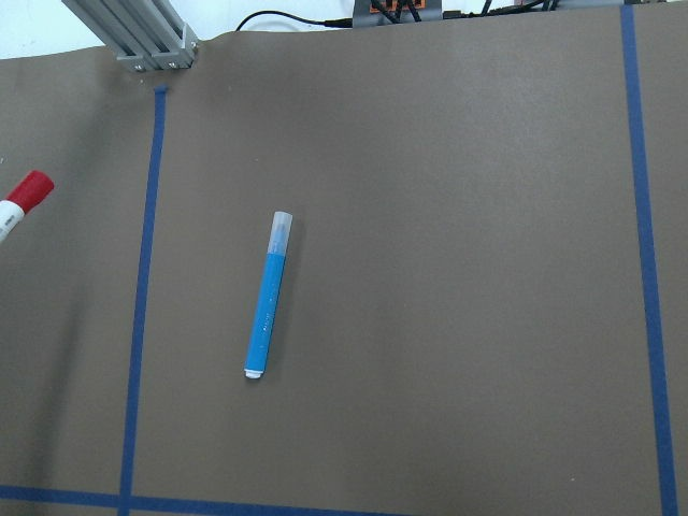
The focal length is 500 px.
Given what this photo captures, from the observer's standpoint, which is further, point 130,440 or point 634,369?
point 130,440

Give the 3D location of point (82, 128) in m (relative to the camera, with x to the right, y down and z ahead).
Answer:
(-0.247, -0.120, 0.466)

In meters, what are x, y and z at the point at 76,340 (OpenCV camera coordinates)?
(-0.229, 0.072, 0.424)

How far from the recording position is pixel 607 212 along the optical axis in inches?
14.74

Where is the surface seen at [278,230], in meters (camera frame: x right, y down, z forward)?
(-0.053, -0.021, 0.404)

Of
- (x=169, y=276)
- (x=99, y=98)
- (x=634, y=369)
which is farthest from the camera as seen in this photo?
(x=99, y=98)

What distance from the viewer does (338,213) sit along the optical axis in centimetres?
40.9

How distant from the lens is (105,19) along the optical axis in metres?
0.39

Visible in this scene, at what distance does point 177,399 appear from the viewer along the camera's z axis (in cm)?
39.9

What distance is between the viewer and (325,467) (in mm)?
371

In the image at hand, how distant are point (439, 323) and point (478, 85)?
0.655ft

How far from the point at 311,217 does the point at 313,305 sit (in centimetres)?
7.3

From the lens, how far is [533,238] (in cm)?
38.0

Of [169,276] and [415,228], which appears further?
[169,276]

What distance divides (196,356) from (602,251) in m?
0.33

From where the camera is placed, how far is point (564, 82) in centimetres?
40.0

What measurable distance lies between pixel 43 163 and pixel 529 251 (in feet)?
1.45

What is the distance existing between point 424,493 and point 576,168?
0.888 ft

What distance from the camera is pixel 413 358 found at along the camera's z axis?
0.38 metres

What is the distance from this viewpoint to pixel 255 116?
0.44m

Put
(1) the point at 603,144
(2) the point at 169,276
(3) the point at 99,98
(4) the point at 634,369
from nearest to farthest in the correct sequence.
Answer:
(4) the point at 634,369 < (1) the point at 603,144 < (2) the point at 169,276 < (3) the point at 99,98

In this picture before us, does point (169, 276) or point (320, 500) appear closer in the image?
point (320, 500)

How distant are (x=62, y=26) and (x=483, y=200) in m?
0.58
